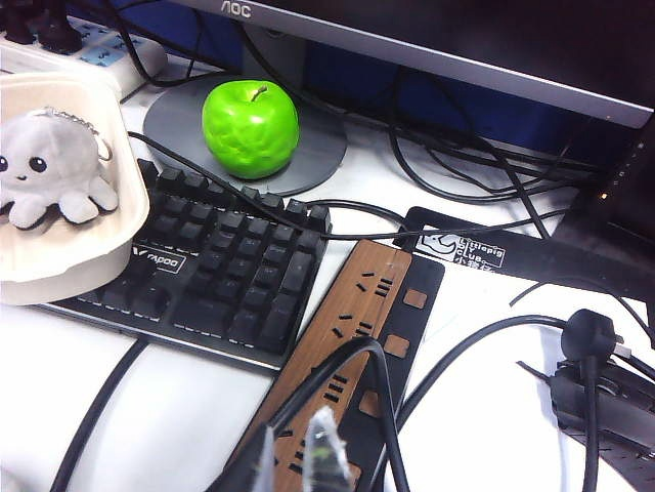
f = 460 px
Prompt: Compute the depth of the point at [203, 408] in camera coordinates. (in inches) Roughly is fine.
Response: 11

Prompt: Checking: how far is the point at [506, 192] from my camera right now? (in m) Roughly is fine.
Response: 0.48

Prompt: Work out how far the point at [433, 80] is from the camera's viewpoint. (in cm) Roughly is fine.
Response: 52

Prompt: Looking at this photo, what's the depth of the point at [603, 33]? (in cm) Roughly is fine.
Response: 30

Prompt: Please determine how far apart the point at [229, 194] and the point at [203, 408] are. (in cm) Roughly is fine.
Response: 16

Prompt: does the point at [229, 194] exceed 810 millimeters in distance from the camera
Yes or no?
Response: no

